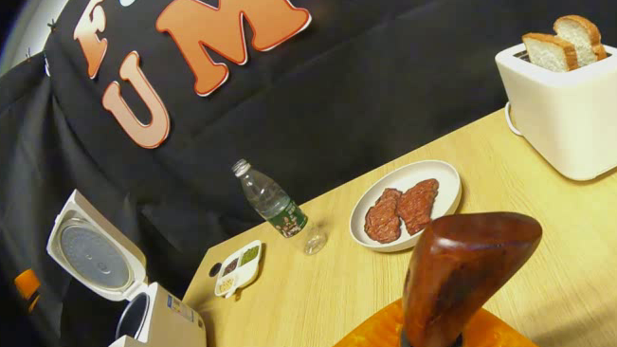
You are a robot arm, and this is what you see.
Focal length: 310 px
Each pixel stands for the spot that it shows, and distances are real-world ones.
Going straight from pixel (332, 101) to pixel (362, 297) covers 41 centimeters.
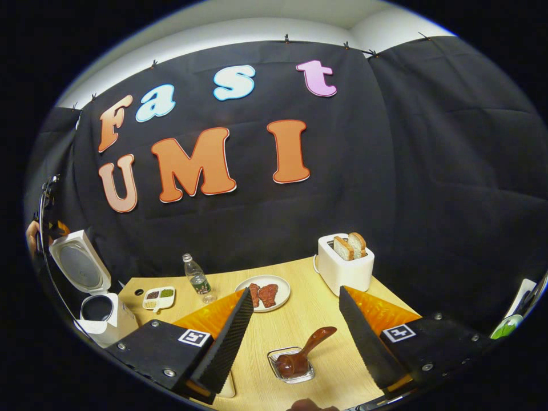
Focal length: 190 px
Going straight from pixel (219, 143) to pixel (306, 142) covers 37 centimeters.
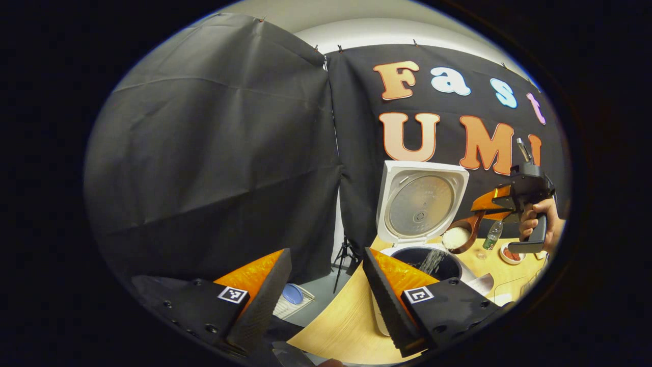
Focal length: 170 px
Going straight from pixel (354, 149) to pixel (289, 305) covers 136 centimeters.
